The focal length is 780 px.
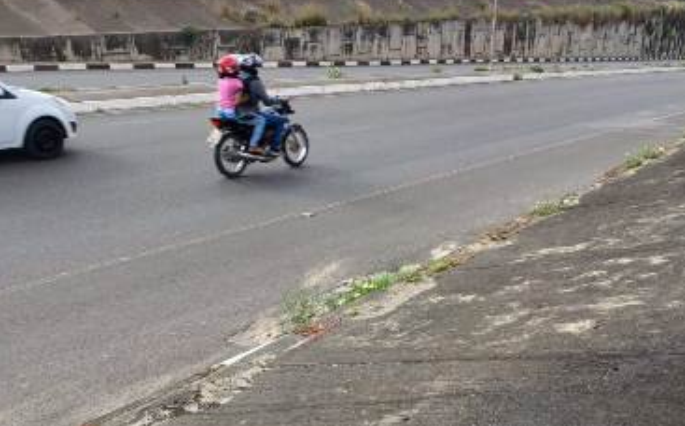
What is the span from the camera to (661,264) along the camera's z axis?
5.78 m

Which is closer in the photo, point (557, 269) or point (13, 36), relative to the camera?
point (557, 269)

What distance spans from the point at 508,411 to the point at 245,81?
8.37m

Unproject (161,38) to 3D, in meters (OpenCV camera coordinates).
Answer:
(-8.91, -8.64, 39.49)

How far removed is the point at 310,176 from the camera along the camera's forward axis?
11.8 metres

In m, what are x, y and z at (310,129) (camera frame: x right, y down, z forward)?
(-0.63, -1.70, 16.06)

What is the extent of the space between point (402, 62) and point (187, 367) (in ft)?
132

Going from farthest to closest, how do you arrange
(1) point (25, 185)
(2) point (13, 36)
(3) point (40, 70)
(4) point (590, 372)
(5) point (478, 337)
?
(2) point (13, 36), (3) point (40, 70), (1) point (25, 185), (5) point (478, 337), (4) point (590, 372)

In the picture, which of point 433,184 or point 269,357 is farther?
point 433,184

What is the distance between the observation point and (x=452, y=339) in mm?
5044

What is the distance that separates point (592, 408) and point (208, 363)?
9.05ft

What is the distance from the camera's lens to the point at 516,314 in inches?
210

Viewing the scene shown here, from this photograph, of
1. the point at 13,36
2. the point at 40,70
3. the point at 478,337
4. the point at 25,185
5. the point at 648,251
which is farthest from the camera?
the point at 13,36

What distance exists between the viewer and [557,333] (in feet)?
15.5

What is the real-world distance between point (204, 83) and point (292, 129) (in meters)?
13.9

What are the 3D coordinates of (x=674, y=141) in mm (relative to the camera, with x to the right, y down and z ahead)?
(6587, -1427, 15012)

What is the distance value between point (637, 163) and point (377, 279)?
6.81 m

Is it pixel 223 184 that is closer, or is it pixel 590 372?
pixel 590 372

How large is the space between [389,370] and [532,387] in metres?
0.97

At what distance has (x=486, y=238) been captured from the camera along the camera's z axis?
8256 millimetres

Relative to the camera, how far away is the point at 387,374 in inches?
181

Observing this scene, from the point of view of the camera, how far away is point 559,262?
6630 mm

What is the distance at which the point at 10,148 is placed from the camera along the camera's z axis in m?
11.6
